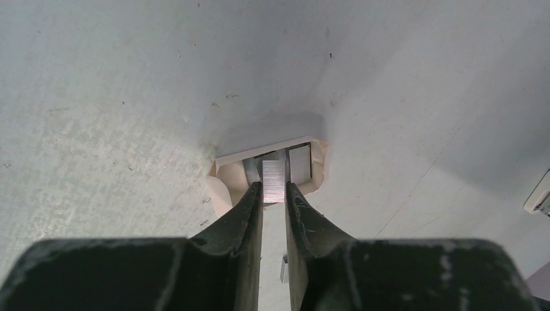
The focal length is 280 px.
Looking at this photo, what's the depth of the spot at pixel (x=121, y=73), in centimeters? 11.1
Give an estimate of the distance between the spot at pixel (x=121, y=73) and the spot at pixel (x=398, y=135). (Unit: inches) 6.3
